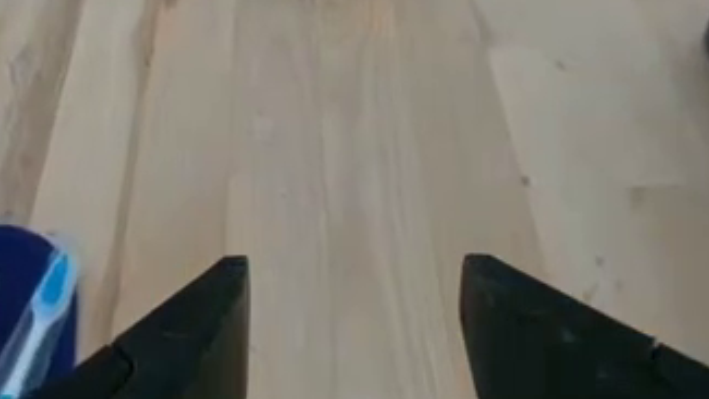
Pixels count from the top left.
sensor-to-spot at x=138, y=271 distance (cm):
30.8
range to the spot at x=603, y=171 (cm):
35.1
the spot at x=666, y=179 depth from viewpoint (cm):
34.8
viewer distance to the spot at x=681, y=208 (cm):
34.0
camera-to-spot at x=566, y=317 distance (cm):
8.5
